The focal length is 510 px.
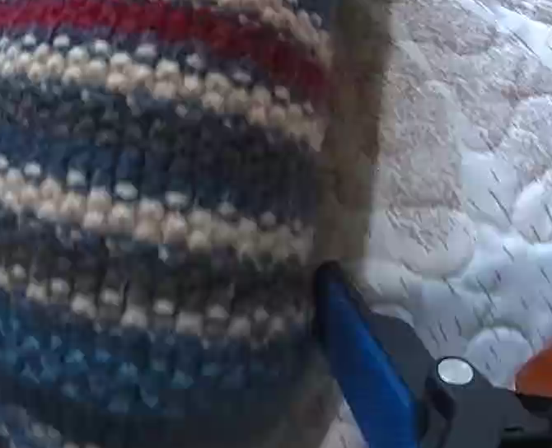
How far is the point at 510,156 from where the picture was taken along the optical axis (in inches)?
5.43

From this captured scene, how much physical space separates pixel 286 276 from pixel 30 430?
0.061m

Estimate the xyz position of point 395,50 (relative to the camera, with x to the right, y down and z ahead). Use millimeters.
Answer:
(39, -51, 149)

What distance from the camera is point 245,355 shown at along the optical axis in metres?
0.095

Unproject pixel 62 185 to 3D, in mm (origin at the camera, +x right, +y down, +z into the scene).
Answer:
(-37, -6, 83)

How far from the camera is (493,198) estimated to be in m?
0.138

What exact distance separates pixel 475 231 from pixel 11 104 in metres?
0.123

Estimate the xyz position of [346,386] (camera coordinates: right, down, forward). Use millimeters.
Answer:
(16, 34, 104)

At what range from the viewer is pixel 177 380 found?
8.8cm

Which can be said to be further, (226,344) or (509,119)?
(509,119)

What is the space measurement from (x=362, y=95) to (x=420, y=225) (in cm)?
4.2

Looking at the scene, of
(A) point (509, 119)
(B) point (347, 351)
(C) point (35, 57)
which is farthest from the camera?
(A) point (509, 119)

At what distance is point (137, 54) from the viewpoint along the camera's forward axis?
3.25 inches

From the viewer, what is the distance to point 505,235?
0.137 m

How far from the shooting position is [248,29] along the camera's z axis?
0.089 metres

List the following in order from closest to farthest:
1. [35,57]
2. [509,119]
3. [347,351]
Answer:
[35,57]
[347,351]
[509,119]

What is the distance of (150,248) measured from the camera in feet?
0.277

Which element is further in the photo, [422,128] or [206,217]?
[422,128]

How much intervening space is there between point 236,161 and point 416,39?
0.090 metres

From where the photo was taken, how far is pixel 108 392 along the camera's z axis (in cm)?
8.5

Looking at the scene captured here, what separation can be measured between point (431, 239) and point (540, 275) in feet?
0.117

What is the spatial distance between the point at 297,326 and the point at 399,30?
97mm

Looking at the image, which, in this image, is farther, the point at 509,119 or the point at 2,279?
the point at 509,119
